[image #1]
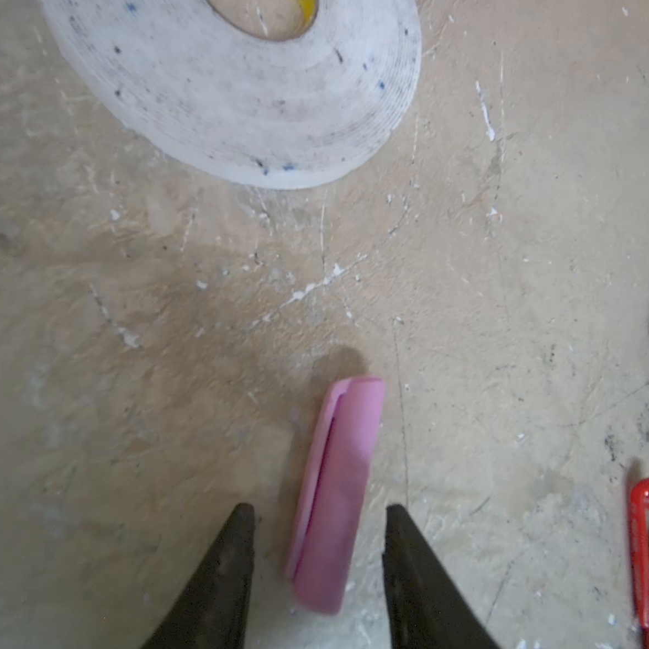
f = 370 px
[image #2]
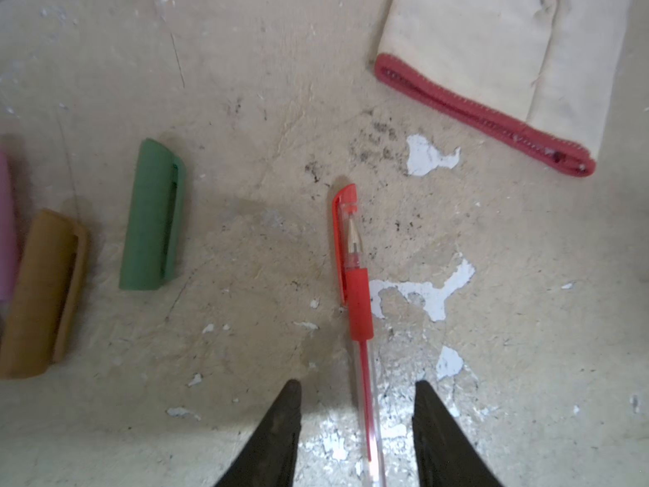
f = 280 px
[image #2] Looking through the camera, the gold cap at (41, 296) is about 10 centimetres away.
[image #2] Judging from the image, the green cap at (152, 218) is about 5 centimetres long.
